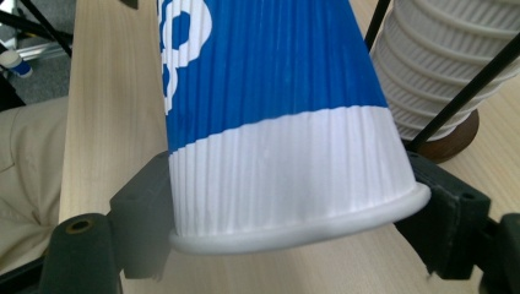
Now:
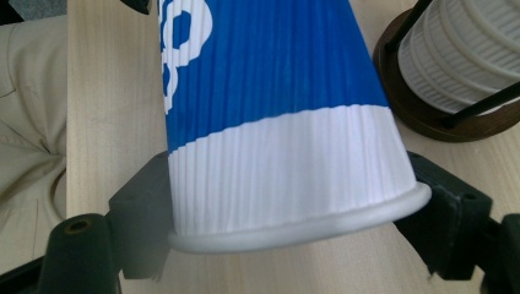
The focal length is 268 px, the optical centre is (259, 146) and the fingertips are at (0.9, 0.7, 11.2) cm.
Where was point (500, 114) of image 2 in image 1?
[455, 136]
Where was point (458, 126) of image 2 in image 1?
[421, 150]
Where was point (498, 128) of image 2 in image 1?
[455, 149]
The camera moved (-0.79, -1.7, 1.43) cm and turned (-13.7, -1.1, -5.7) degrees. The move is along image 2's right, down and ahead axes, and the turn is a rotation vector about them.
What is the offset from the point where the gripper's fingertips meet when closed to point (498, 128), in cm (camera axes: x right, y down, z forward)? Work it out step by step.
Same point in image 1: (455, 149)
Lens distortion: small
Corrected for the turn = (455, 149) rotated by (13.7, 1.1, 5.7) degrees = (469, 104)
Shift in x = 469 - 498 = -29 px
Pixels from centre = 469 - 259 = 210 px
Depth = (focal length · move right - pixels from centre · move ahead) / shift = (268 · (-0.79) - 210 · 1.43) / (-29) = (-211.72 - 300.3) / (-29) = -512.02 / (-29) = 17.7 cm
Right of the camera ≈ 16.0 cm
Down from the camera ≈ -1.2 cm
Offset = (right, down, depth) - fingertips = (16.0, -1.2, 17.7) - (0.9, 0.7, 11.2) = (15.1, -1.9, 6.5) cm
Between the fingers? no
